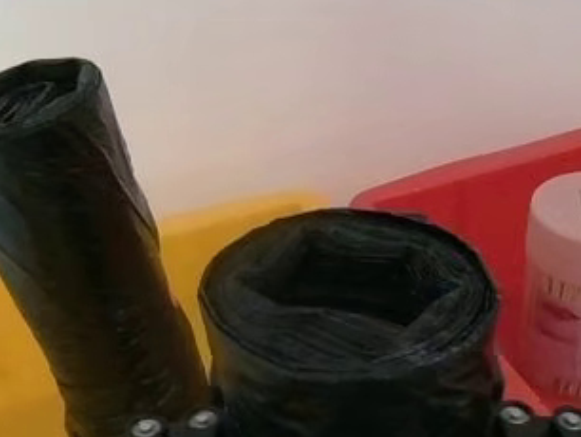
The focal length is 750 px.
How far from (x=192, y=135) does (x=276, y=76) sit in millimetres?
47

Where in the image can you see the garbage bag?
[350, 316]

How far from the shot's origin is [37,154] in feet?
0.602

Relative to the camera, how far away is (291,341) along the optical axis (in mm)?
125

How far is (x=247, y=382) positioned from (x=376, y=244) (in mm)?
37

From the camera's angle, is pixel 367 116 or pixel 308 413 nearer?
pixel 308 413

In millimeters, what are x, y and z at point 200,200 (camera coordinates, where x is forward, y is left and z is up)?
(363, 43, 8)

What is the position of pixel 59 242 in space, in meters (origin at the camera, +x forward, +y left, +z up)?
(0.194, 0.059, -0.006)

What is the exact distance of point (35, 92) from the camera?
0.206m

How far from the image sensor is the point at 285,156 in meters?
0.369

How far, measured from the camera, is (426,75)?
378mm

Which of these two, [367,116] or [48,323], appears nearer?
[48,323]

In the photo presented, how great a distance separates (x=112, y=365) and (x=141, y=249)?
0.036 meters

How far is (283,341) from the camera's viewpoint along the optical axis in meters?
0.125

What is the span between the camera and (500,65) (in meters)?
0.392

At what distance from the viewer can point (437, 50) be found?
0.374 m

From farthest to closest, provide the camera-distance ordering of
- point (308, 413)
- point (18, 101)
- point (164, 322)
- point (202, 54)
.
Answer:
point (202, 54) → point (164, 322) → point (18, 101) → point (308, 413)

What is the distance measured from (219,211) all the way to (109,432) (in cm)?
13.1
